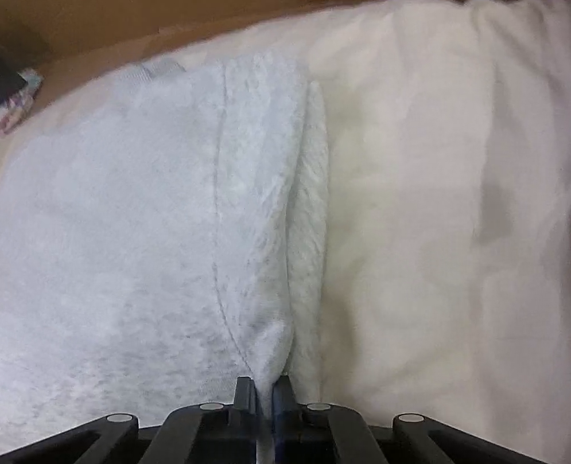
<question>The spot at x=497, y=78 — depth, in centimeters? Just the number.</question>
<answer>18.8</answer>
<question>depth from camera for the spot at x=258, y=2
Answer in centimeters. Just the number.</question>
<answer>36.4</answer>
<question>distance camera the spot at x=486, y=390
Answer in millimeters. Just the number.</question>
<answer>135</answer>
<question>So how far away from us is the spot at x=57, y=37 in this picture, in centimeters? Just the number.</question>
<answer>56.3</answer>
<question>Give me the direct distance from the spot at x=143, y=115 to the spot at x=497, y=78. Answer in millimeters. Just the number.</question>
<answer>186</answer>
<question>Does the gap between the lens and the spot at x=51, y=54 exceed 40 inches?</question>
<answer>no</answer>
